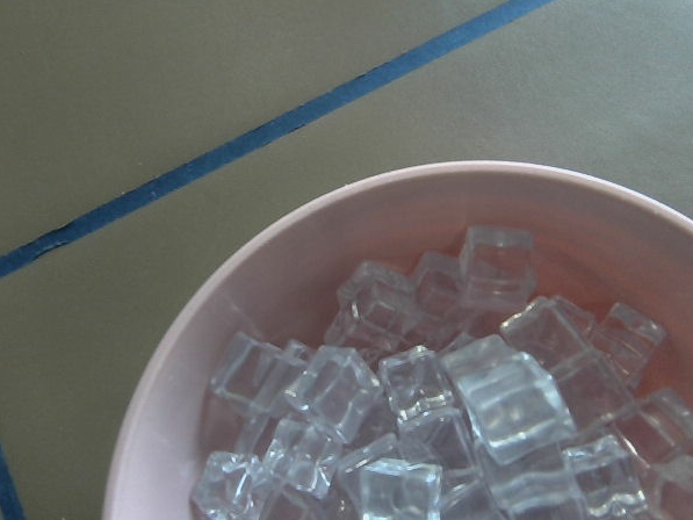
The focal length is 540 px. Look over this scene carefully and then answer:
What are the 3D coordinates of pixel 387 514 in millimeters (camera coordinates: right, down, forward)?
(12, 73, 154)

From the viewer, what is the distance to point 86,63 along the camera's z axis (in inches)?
10.80

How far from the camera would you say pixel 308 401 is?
184 millimetres

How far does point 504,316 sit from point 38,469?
0.216 metres

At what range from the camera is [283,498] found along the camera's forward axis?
7.18 inches

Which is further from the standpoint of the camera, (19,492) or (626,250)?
(19,492)

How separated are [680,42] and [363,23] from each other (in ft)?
0.502

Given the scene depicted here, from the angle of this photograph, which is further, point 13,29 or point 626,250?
point 13,29

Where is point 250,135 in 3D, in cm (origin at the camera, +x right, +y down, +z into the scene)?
(-4.7, -6.1, 26.2)

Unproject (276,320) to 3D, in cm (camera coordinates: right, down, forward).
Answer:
(-2.5, 2.2, 19.1)

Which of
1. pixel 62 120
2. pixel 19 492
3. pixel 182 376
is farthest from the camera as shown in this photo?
pixel 62 120

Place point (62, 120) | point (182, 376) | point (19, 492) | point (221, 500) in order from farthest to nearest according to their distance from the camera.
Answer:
point (62, 120), point (19, 492), point (221, 500), point (182, 376)

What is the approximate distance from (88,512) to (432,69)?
26.0 cm

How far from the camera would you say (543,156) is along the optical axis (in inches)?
9.90

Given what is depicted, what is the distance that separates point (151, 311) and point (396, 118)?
0.486ft

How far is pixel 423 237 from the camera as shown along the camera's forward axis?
0.191 m

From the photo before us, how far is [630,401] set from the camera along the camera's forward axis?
181 mm

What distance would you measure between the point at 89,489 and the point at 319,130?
0.642 ft

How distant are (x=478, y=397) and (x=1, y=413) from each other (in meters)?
0.220

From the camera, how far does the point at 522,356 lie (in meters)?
0.166

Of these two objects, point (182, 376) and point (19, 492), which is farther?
point (19, 492)

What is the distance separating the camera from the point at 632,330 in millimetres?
187

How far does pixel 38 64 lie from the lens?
276 millimetres
